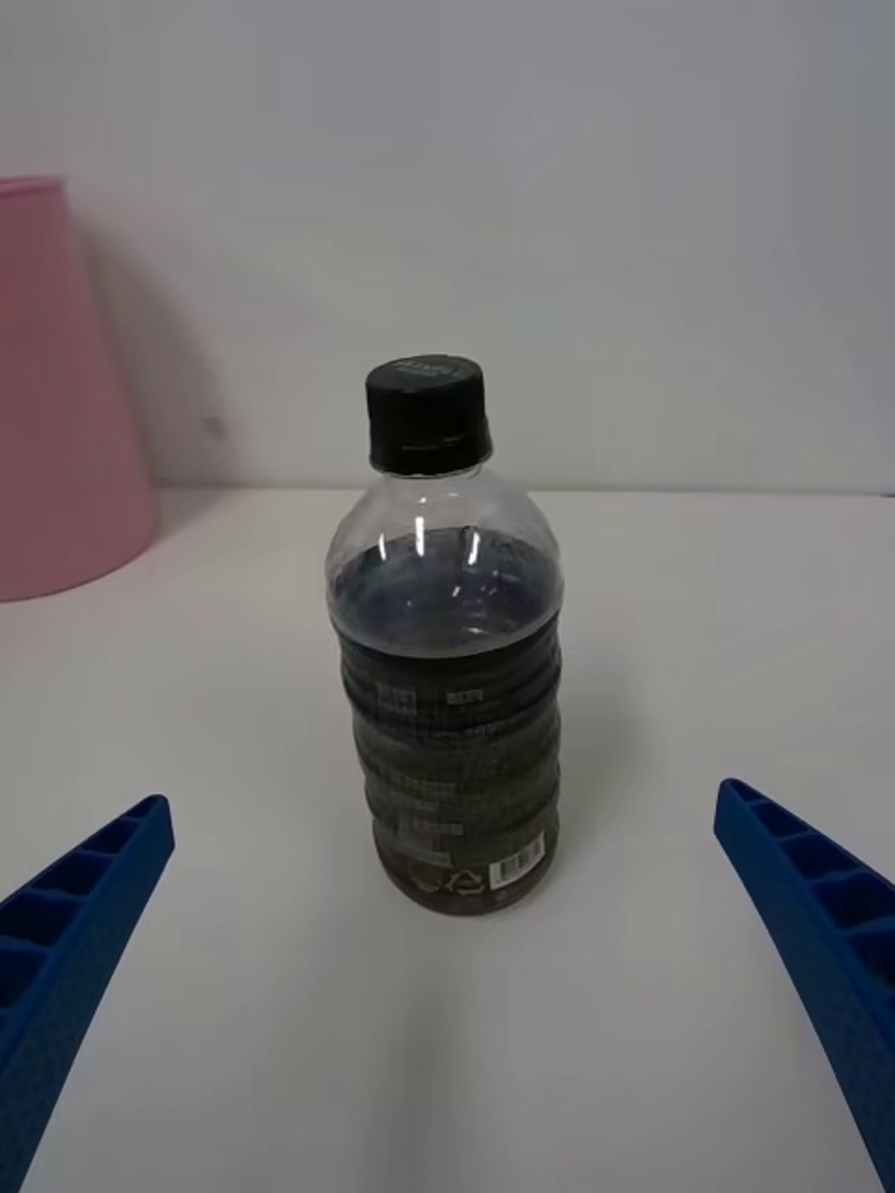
Prompt: Would you say the bottle is wider than 3 centimeters?
Response: Yes

